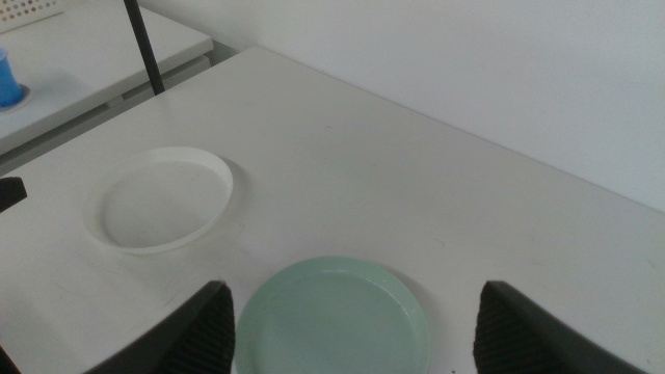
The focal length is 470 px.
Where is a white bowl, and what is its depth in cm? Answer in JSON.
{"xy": [161, 197], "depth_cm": 62.1}
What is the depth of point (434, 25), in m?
0.641
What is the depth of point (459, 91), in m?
0.670
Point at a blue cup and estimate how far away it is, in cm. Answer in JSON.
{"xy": [8, 77], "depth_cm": 75.4}
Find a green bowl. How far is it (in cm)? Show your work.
Pixel: (333, 318)
Edge pixels: (241, 315), (424, 315)
Size in pixels = 424 - 241 = 183 px
Actual size: about 18.2 cm
Distance = focal length * actual size / size in pixels = 470 * 18.2 / 183 = 46.7 cm
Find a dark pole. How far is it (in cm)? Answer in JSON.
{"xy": [145, 47], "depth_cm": 76.5}
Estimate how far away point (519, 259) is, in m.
0.530
